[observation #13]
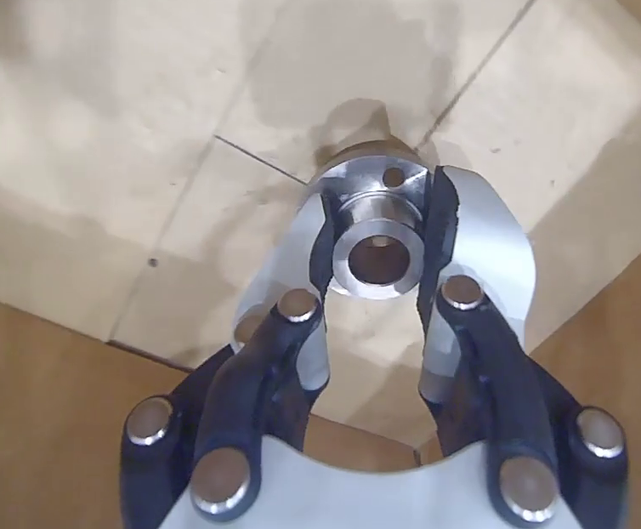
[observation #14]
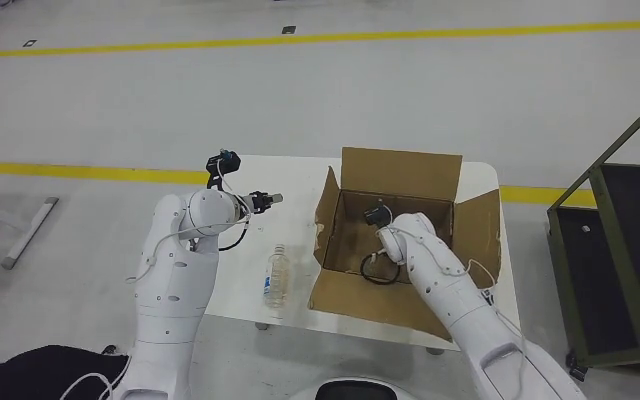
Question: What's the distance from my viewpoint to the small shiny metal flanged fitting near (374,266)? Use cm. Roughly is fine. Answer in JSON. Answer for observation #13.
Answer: {"value_cm": 13}

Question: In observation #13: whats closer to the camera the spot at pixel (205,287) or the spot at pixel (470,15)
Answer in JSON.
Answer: {"value": "spot at pixel (470,15)"}

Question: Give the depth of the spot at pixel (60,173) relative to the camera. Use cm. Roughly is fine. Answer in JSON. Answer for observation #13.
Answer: {"value_cm": 15}

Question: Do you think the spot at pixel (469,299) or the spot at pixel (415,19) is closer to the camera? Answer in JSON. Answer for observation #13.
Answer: {"value": "spot at pixel (469,299)"}

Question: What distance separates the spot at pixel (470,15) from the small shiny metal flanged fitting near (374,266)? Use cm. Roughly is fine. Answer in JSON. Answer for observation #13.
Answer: {"value_cm": 9}

